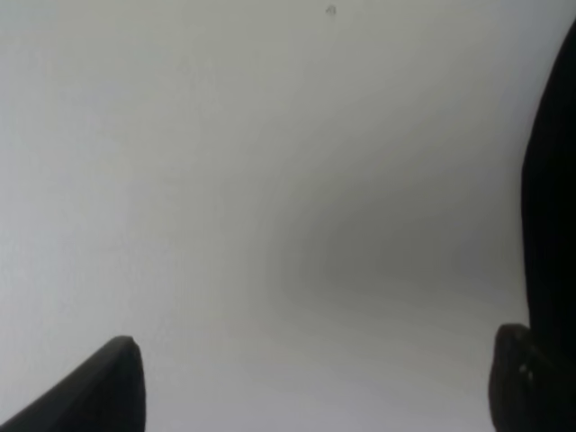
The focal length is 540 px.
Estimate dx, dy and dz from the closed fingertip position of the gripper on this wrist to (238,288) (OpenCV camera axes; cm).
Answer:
(-2.1, -0.8, 5.3)

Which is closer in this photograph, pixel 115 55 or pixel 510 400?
pixel 510 400

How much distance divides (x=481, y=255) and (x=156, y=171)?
109 mm

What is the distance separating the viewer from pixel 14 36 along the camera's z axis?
15.9cm

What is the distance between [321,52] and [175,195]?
6.3 cm

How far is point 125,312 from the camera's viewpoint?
0.177 m

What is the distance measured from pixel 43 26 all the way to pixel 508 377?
153 millimetres

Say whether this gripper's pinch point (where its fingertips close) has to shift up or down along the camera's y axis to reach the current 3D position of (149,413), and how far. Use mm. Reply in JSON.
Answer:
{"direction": "down", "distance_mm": 35}

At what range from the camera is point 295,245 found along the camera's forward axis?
175 millimetres

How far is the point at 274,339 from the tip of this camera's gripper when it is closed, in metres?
0.059

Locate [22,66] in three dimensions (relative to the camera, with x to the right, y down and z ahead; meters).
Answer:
(-0.079, -0.045, 0.161)

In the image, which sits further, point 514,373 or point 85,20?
point 85,20

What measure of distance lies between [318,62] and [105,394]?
110mm

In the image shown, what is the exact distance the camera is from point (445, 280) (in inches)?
7.10

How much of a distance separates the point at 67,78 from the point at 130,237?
51 mm

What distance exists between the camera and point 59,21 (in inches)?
6.30

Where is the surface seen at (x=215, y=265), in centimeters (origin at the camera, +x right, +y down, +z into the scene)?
(-2.5, 1.5, 17.5)

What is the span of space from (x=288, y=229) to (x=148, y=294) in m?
0.050

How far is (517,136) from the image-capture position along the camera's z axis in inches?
6.88

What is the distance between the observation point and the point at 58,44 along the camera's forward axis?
161mm

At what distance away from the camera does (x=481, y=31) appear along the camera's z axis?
16.7 cm

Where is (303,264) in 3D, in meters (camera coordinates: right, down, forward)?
(0.003, 0.014, 0.176)

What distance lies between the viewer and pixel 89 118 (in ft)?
0.543

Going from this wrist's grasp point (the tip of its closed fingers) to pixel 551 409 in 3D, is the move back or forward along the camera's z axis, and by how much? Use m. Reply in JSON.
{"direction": "back", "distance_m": 0.027}

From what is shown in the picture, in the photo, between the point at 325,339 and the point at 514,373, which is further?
the point at 325,339
